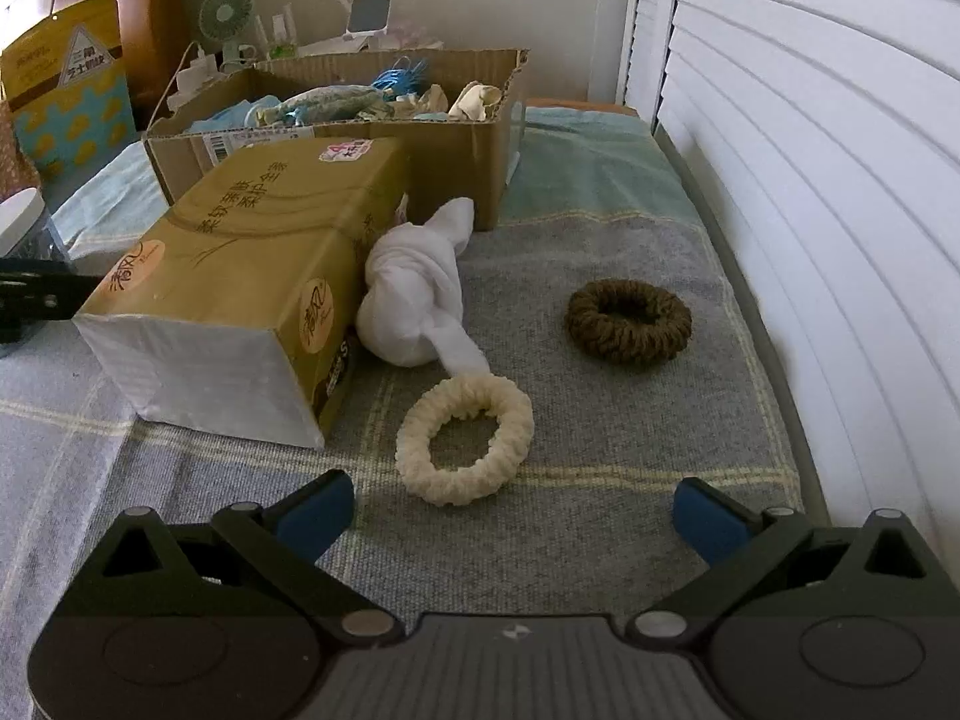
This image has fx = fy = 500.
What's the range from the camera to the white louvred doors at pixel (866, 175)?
13.9 cm.

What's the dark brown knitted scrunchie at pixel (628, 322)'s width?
4.9 cm.

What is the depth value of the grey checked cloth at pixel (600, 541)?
14.2 cm.

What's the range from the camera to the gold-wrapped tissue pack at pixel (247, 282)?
13.3 cm.

